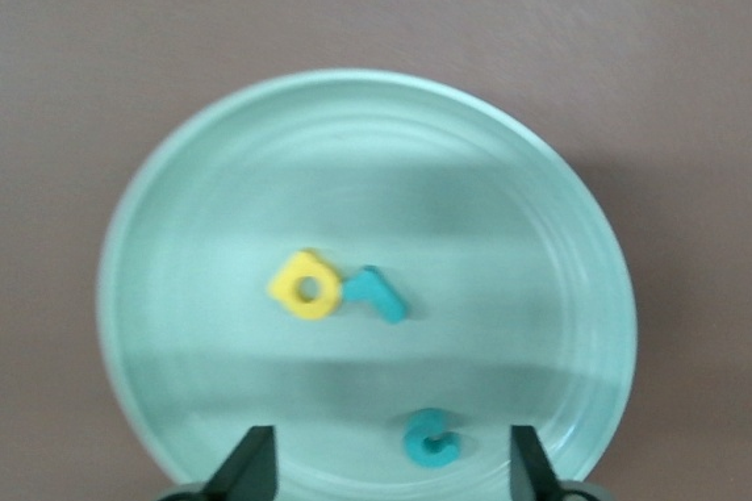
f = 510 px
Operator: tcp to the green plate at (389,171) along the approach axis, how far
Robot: around 3 cm
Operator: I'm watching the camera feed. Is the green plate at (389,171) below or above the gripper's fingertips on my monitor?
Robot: above
